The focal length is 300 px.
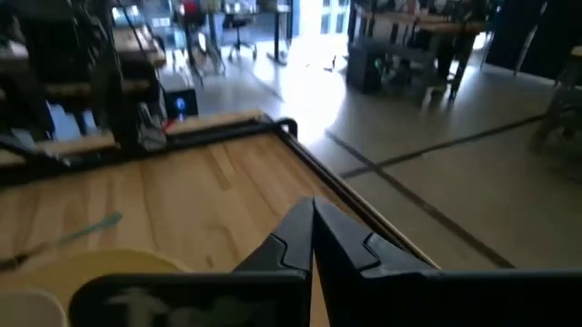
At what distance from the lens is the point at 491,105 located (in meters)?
3.303

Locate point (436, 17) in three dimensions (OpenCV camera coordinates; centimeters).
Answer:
(158.6, -155.9, 317.6)

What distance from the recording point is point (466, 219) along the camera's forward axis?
176.1 centimetres

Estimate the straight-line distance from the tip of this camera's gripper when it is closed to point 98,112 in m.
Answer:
0.337

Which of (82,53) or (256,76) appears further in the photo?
(256,76)

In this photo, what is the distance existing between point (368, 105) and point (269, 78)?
4.684 feet

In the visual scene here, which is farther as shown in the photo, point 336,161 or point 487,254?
point 336,161

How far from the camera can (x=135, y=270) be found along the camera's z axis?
0.441 m

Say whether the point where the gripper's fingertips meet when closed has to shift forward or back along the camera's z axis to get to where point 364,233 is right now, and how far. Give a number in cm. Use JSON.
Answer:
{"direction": "back", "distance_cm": 3.3}

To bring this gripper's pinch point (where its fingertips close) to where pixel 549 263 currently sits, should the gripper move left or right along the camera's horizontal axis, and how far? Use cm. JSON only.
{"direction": "right", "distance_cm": 132.1}

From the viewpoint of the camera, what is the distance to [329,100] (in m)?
3.361

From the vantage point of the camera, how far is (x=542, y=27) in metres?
3.680

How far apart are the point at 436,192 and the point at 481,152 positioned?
0.809 meters

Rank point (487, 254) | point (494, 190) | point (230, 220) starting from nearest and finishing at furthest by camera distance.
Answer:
point (230, 220) < point (487, 254) < point (494, 190)

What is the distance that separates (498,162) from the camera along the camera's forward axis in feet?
7.604

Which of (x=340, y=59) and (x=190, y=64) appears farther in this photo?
(x=340, y=59)

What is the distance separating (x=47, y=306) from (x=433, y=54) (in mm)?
3451

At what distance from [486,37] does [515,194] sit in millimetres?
3191

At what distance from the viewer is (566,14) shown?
137.74 inches

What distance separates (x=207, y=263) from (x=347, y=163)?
6.205 feet

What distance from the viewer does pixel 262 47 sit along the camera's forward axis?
474.1cm

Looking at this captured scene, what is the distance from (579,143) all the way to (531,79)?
1.986 metres

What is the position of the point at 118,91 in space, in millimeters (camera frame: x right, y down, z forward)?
(-210, -86, 360)

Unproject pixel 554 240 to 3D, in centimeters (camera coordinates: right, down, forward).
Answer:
(147.9, 44.1, 163.6)

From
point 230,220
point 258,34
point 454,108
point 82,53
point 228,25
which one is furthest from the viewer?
point 258,34

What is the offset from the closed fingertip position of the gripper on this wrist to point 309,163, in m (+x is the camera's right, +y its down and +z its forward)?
(0.036, -0.013, 0.589)

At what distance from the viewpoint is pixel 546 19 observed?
11.918 ft
